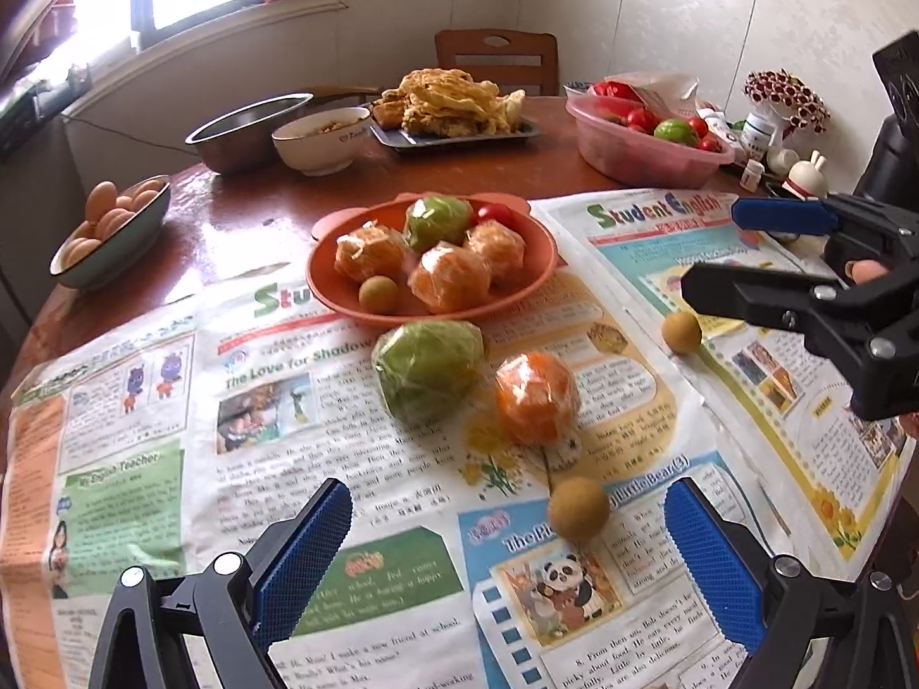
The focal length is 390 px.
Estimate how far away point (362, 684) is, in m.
0.108
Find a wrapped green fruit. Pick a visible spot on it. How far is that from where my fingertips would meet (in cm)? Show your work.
Where the fingertips would meet: pixel (505, 481), depth ≈ 13.1 cm
Wrapped green fruit: pixel (428, 370), depth ≈ 16.1 cm
Ahead = object depth − fingertip depth = 16.1 − 13.1 = 3.0 cm
Right of the fingertips ≈ -3.2 cm
Down from the fingertips ≈ -3.8 cm
Total distance = √(ahead² + right² + down²) = √(3.0² + (-3.2)² + (-3.8)²) = 5.8 cm
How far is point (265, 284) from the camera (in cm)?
22.8
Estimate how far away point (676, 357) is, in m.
0.225
